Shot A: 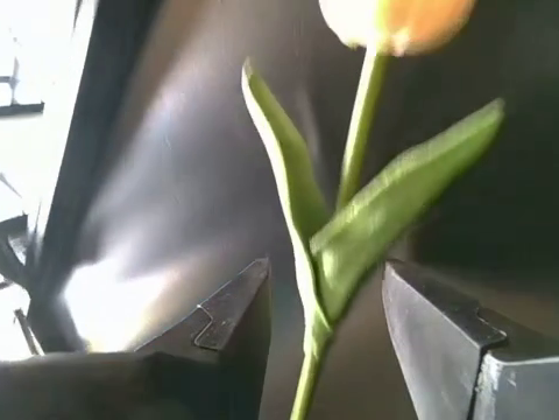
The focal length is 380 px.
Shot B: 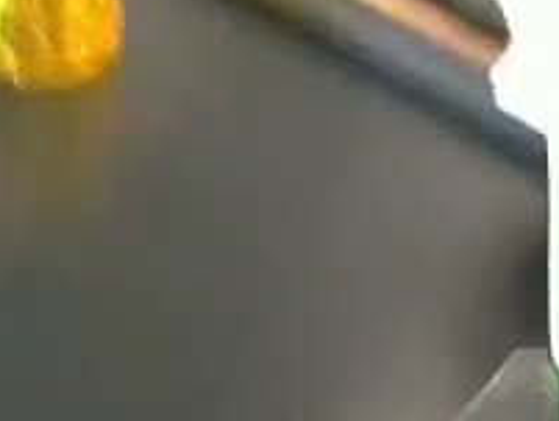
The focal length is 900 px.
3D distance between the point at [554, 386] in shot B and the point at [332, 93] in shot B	34.9 cm.
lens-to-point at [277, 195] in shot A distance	14.5 cm.
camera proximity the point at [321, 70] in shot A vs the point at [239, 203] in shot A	The point at [321, 70] in shot A.
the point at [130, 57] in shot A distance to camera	18.1 cm.
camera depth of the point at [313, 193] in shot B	39.2 cm.
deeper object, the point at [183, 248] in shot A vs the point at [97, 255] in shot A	The point at [97, 255] in shot A.
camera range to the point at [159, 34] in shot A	16.3 cm.
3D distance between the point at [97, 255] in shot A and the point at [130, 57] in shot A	16.6 cm.
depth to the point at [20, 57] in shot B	39.9 cm.
